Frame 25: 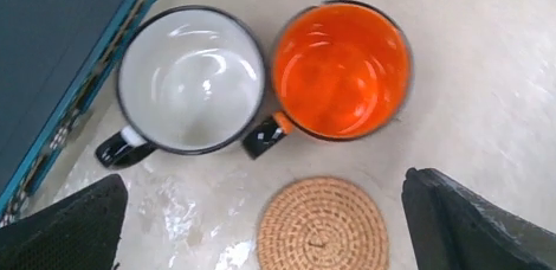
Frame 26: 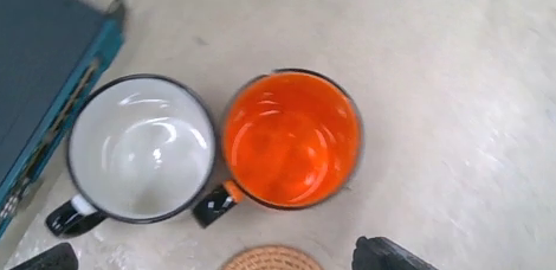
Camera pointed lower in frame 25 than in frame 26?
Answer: yes
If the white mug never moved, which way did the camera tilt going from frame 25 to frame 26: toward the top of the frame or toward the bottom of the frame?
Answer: toward the top of the frame
